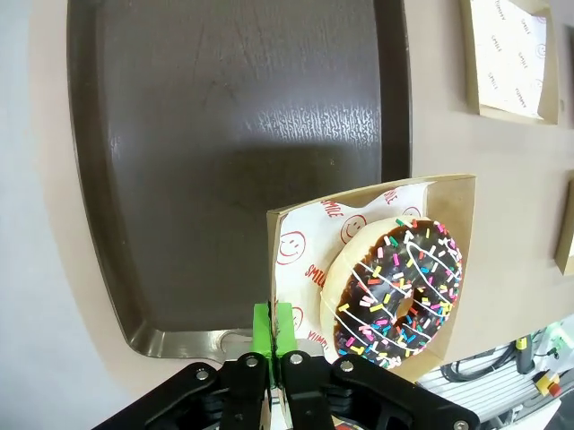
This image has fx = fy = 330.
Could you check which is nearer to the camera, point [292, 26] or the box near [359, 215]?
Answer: box near [359, 215]
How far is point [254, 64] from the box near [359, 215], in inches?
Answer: 6.7
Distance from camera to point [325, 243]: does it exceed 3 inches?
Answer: yep
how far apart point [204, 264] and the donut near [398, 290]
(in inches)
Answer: 7.8
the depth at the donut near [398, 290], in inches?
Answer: 6.3
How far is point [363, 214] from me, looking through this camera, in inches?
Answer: 6.3
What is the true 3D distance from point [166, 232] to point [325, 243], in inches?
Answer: 7.4
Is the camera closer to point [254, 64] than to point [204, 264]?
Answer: yep
